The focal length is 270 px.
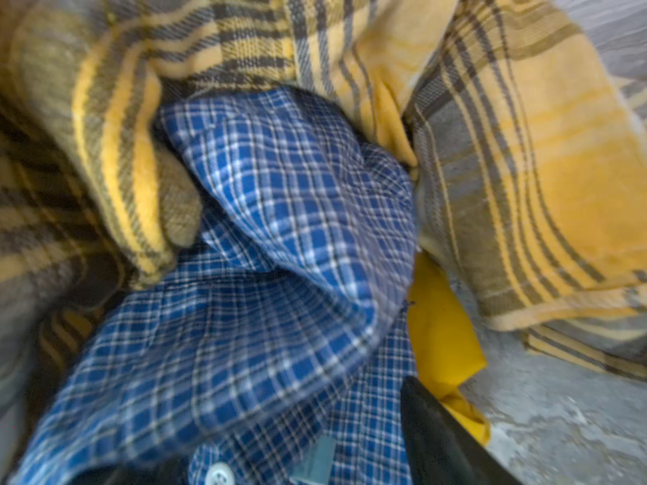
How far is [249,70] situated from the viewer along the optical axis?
8.7 cm

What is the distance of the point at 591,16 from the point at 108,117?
335mm

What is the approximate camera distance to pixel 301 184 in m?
0.076

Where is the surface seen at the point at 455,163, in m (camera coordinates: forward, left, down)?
(0.133, -0.060, -0.035)

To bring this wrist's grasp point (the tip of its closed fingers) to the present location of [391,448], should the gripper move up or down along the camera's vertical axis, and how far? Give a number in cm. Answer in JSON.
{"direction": "down", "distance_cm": 3.9}

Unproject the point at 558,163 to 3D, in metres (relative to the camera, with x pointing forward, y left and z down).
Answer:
(0.121, -0.094, -0.030)

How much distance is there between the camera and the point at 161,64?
73 mm

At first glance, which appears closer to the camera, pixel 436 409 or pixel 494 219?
pixel 436 409

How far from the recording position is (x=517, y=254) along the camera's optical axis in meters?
0.117

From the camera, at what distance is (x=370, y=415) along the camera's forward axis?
135mm

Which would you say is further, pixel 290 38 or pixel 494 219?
pixel 494 219

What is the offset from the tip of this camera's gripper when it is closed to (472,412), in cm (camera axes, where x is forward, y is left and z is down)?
(6.5, -9.2, 3.7)

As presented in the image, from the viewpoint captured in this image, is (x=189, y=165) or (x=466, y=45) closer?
(x=189, y=165)

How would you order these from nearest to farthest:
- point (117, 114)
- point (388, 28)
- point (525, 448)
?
point (117, 114)
point (388, 28)
point (525, 448)

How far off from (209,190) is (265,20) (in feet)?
0.177

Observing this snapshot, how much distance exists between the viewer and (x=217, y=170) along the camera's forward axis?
2.88 inches

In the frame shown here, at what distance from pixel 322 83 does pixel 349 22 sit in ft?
0.061

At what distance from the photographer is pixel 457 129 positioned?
0.437 feet

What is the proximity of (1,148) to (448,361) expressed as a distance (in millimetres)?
192

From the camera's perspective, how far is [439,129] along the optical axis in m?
0.138

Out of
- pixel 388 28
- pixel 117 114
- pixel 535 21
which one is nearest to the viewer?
pixel 117 114

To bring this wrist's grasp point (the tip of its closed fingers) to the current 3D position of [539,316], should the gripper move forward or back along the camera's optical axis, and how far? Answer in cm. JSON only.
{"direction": "forward", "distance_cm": 1.9}

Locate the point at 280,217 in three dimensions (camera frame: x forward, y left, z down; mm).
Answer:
(72, 12, -6)

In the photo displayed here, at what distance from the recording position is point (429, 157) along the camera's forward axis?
0.461 feet

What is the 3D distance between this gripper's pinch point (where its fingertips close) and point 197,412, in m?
0.039

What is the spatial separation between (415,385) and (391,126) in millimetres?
104
